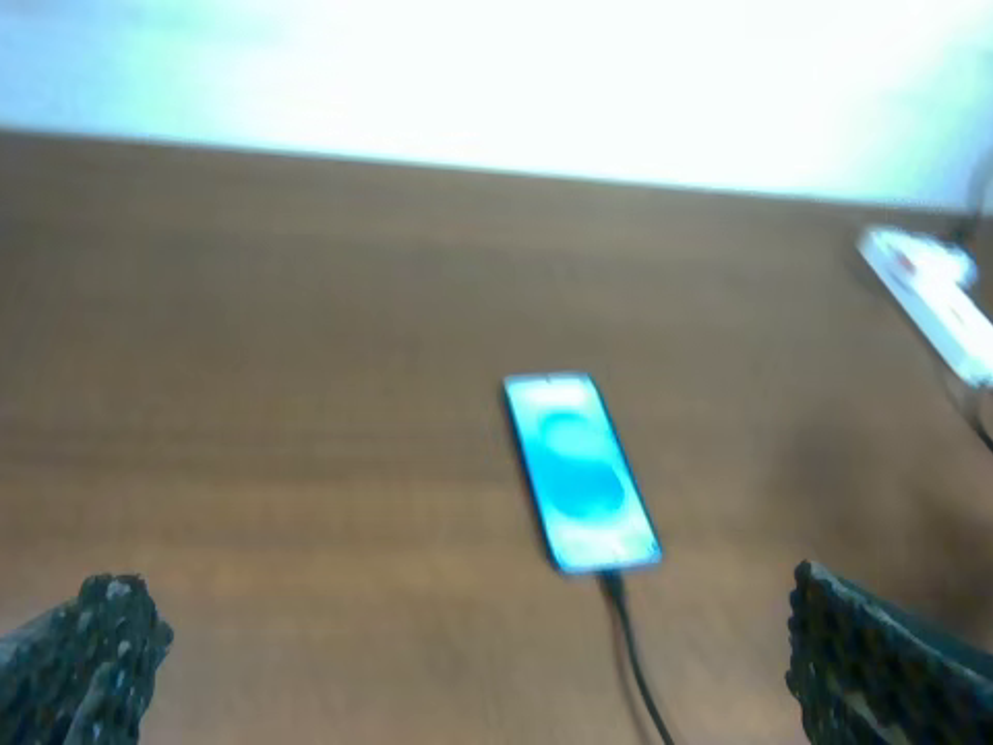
Operator: How far left/right must the TCP travel to sit in line with the phone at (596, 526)? I need it in cm. Just the number. Positive means right.
Robot: +7.7
Operator: If the hand keeps moving straight where it points, how far until the fingertips are level with the phone? I need it in cm. Just the number.
Robot: 28.6
